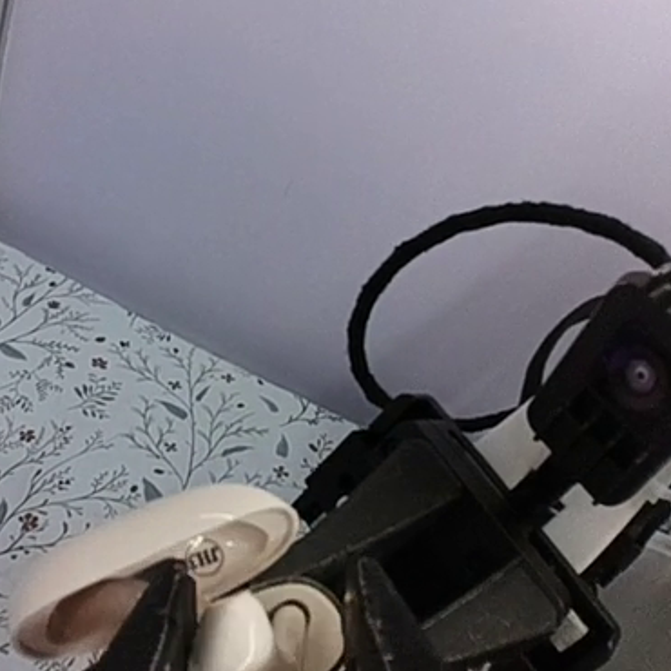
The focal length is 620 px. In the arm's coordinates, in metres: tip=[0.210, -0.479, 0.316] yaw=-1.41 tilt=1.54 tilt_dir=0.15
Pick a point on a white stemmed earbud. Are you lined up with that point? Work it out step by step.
White stemmed earbud: pixel (247, 650)
Spot straight below the gripper: (260, 599)
Error right in the image ≈ -0.003 m
Error up in the image ≈ -0.010 m
Image right, in the arm's axes = (cos(yaw), sin(yaw)) = (cos(-1.41), sin(-1.41)) = (0.160, -0.987)
Image up, in the arm's axes = (-sin(yaw), cos(yaw)) = (0.987, 0.160)
Move = error right × image right + error up × image up = -0.003 × (0.160, -0.987) + (-0.010) × (0.987, 0.160) = (-0.010, 0.001) m
New position = tip + move = (0.210, -0.479) + (-0.010, 0.001) = (0.200, -0.478) m
Length of the move = √((-0.010)² + 0.001²) = 0.010 m
Lined up (within 0.02 m)? 0.010 < 0.02, so yes
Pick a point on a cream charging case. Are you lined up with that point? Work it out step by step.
Cream charging case: pixel (75, 597)
Spot straight below the gripper: (260, 599)
Error right in the image ≈ -0.031 m
Error up in the image ≈ -0.008 m
Image right, in the arm's axes = (cos(yaw), sin(yaw)) = (cos(-1.41), sin(-1.41)) = (0.160, -0.987)
Image up, in the arm's axes = (-sin(yaw), cos(yaw)) = (0.987, 0.160)
Move = error right × image right + error up × image up = -0.031 × (0.160, -0.987) + (-0.008) × (0.987, 0.160) = (-0.013, 0.029) m
New position = tip + move = (0.210, -0.479) + (-0.013, 0.029) = (0.197, -0.450) m
Length of the move = √((-0.013)² + 0.029²) = 0.032 m
Lined up (within 0.02 m)? 0.032 ≥ 0.02, so no
